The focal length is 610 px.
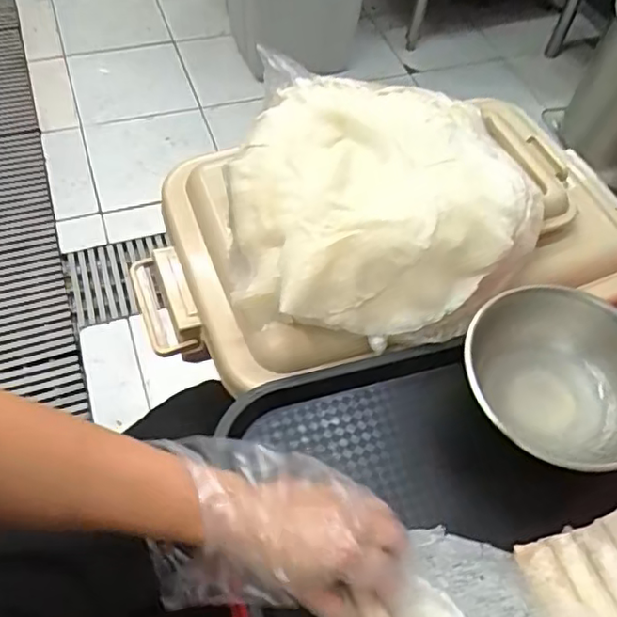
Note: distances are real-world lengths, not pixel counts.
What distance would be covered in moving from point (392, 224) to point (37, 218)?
3.782 ft

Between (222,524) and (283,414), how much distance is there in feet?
0.460

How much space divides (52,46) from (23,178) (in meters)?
0.503

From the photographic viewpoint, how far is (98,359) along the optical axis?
1.226m

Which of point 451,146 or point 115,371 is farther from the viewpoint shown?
point 115,371

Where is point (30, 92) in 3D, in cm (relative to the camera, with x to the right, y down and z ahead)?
(-78.5, -60.9, 173.0)

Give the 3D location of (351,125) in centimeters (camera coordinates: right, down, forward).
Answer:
(3.8, -16.1, 54.7)

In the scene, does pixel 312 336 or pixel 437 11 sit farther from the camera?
pixel 437 11

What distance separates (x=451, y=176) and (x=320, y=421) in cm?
23.8

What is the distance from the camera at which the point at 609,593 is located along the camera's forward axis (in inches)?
16.73

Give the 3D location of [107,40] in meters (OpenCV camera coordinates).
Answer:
(-0.578, -0.770, 1.772)

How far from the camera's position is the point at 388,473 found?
0.486 meters

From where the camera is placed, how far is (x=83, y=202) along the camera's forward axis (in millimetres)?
1399

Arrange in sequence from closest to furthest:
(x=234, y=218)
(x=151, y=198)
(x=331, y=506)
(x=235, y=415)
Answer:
(x=331, y=506) → (x=235, y=415) → (x=234, y=218) → (x=151, y=198)

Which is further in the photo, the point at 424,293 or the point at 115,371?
the point at 115,371

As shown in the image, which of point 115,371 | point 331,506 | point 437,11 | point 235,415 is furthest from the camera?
point 437,11

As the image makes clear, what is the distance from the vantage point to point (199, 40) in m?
1.776

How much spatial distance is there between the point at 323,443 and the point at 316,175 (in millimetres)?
226

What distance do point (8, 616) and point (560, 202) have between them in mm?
573

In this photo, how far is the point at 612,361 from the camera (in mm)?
488

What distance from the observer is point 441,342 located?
52.8cm

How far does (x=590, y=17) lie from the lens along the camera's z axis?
173.4 cm

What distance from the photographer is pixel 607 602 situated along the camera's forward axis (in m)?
0.421
